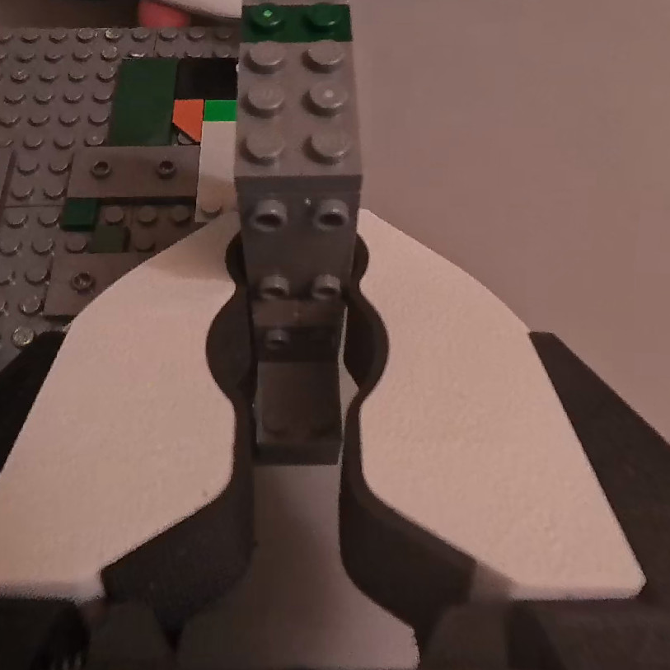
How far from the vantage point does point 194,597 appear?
0.075 m

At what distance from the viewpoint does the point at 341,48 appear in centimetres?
8.7

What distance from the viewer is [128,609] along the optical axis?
6.2 centimetres

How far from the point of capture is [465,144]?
24.7 cm

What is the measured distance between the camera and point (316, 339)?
118 millimetres

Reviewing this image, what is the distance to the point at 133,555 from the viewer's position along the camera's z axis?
0.067 metres

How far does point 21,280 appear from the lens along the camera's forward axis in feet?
0.490
